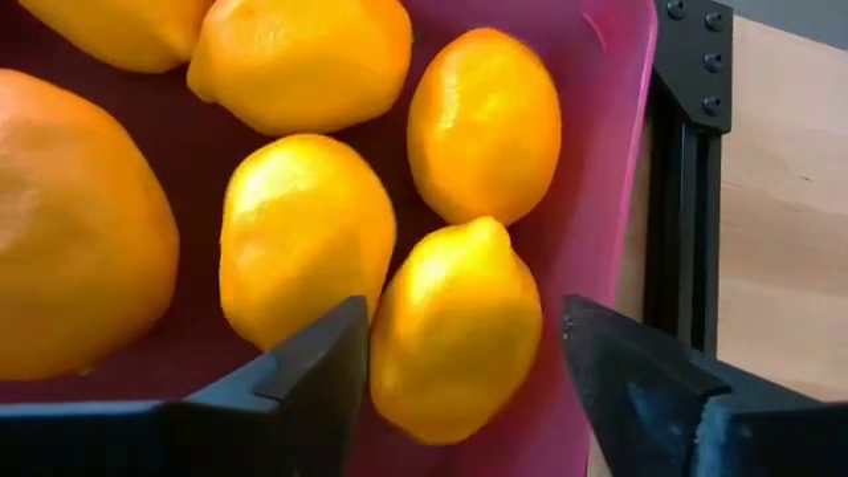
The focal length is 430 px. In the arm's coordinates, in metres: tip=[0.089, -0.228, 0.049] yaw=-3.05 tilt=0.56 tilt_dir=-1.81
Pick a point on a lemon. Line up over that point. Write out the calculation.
Lemon: pixel (456, 330)
Going straight down, the gripper lands at: (469, 313)
Error right in the picture ≈ -0.002 m
Error up in the picture ≈ -0.004 m
Picture right, in the arm's axes = (cos(yaw), sin(yaw)) = (cos(-3.05), sin(-3.05)) = (-0.996, -0.091)
Picture up, in the arm's axes = (-sin(yaw), cos(yaw)) = (0.091, -0.996)
Move = error right × picture right + error up × picture up = -0.002 × (-0.996, -0.091) + (-0.004) × (0.091, -0.996) = (0.002, 0.004) m
Target = tip + move = (0.089, -0.228) + (0.002, 0.004) = (0.091, -0.224) m
Distance to move = √(0.002² + 0.004²) = 0.004 m
Lined up before moving (within 0.02 m)? 0.004 < 0.02, so yes
